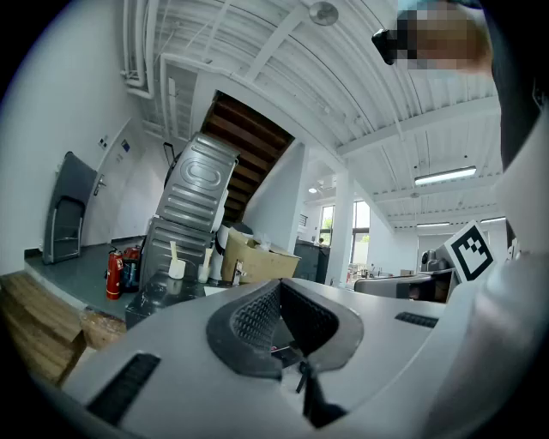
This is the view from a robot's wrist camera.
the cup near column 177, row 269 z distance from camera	0.6 m.
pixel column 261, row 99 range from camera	1.2 m.
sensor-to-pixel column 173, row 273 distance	0.6 m.
